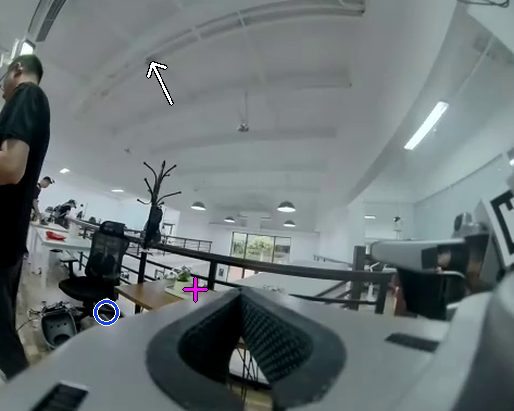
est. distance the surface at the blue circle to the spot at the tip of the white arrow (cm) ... 334.8
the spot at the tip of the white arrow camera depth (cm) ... 164.3
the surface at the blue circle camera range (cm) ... 117.1
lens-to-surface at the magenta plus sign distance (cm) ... 109.1
